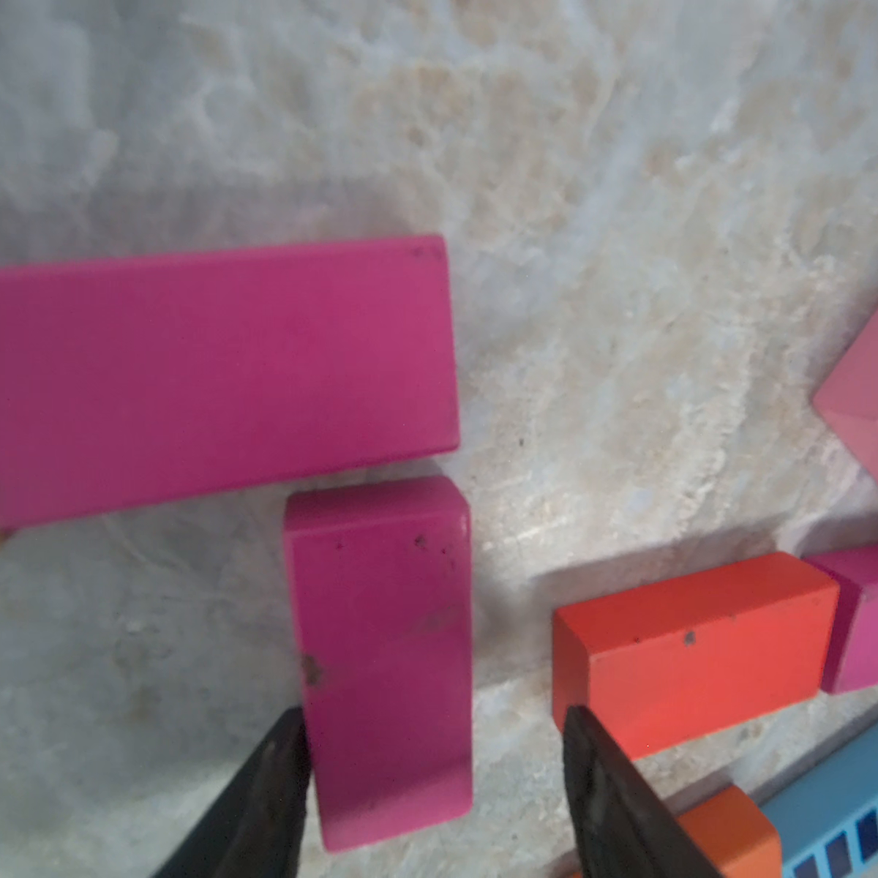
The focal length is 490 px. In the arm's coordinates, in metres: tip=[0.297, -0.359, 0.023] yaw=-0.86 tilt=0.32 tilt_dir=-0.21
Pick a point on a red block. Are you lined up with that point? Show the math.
Red block: at (696, 645)
Spot straight below the gripper: (440, 725)
Offset right in the picture ≈ 0.052 m
Offset up in the picture ≈ 0.012 m
Picture right, in the arm's axes = (cos(yaw), sin(yaw)) = (cos(-0.86), sin(-0.86)) = (0.652, -0.758)
Picture up, in the arm's axes = (-sin(yaw), cos(yaw)) = (0.758, 0.652)
Move = offset right × picture right + offset up × picture up = 0.052 × (0.652, -0.758) + 0.012 × (0.758, 0.652) = (0.043, -0.032) m
New position = tip + move = (0.297, -0.359) + (0.043, -0.032) = (0.340, -0.391) m
Length of the move = √(0.043² + (-0.032)²) = 0.054 m
Lined up (within 0.02 m)? 0.054 ≥ 0.02, so no
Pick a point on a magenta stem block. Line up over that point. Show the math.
Magenta stem block: at (378, 623)
Spot straight below the gripper: (440, 725)
Offset right in the picture ≈ -0.012 m
Offset up in the picture ≈ 0.027 m
Picture right, in the arm's axes = (cos(yaw), sin(yaw)) = (cos(-0.86), sin(-0.86)) = (0.652, -0.758)
Picture up, in the arm's axes = (-sin(yaw), cos(yaw)) = (0.758, 0.652)
Move = offset right × picture right + offset up × picture up = -0.012 × (0.652, -0.758) + 0.027 × (0.758, 0.652) = (0.013, 0.027) m
New position = tip + move = (0.297, -0.359) + (0.013, 0.027) = (0.310, -0.332) m
Length of the move = √(0.013² + 0.027²) = 0.030 m
Lined up to begin with (within 0.02 m)? 0.030 ≥ 0.02, so no
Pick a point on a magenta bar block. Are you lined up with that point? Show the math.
Magenta bar block: at (181, 382)
Spot straight below the gripper: (440, 725)
Offset right in the picture ≈ -0.035 m
Offset up in the picture ≈ 0.065 m
Picture right, in the arm's axes = (cos(yaw), sin(yaw)) = (cos(-0.86), sin(-0.86)) = (0.652, -0.758)
Picture up, in the arm's axes = (-sin(yaw), cos(yaw)) = (0.758, 0.652)
Move = offset right × picture right + offset up × picture up = -0.035 × (0.652, -0.758) + 0.065 × (0.758, 0.652) = (0.026, 0.069) m
New position = tip + move = (0.297, -0.359) + (0.026, 0.069) = (0.323, -0.290) m
Length of the move = √(0.026² + 0.069²) = 0.074 m
Lined up (within 0.02 m)? 0.074 ≥ 0.02, so no
